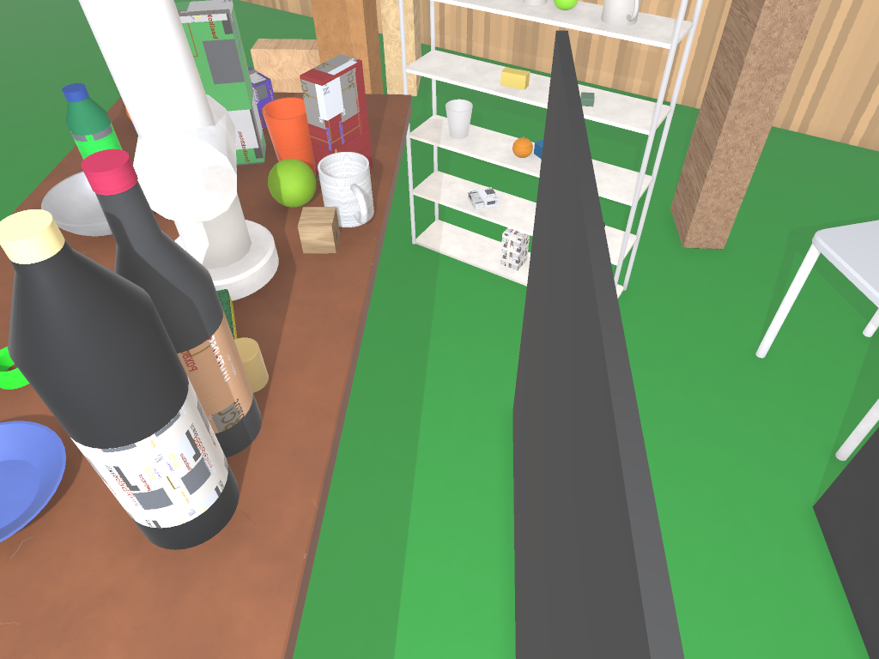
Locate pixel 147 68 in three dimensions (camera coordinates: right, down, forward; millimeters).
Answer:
(-270, -241, 580)

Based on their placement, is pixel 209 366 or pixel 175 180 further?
pixel 175 180

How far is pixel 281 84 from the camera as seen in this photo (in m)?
2.77

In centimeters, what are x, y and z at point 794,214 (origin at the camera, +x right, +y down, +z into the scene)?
(139.4, -45.4, 246.4)

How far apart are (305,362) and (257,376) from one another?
5.8cm

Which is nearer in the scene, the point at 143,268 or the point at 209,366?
the point at 143,268

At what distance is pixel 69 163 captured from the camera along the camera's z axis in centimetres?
99.2

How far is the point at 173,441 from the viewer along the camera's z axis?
18.01 inches

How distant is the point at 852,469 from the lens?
1425 millimetres

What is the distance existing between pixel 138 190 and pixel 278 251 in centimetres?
39.6

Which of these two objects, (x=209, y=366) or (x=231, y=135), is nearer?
(x=209, y=366)

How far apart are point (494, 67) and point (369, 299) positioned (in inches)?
53.38

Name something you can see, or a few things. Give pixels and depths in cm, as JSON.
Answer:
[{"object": "mug", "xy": [347, 188], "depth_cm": 81.9}, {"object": "block", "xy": [318, 229], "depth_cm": 79.6}]

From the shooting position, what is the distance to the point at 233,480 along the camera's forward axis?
1.849 ft

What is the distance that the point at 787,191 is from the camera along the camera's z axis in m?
2.57

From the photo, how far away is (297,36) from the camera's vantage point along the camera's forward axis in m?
3.81

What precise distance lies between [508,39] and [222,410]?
3.32 metres

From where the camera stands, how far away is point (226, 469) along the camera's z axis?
0.54 m
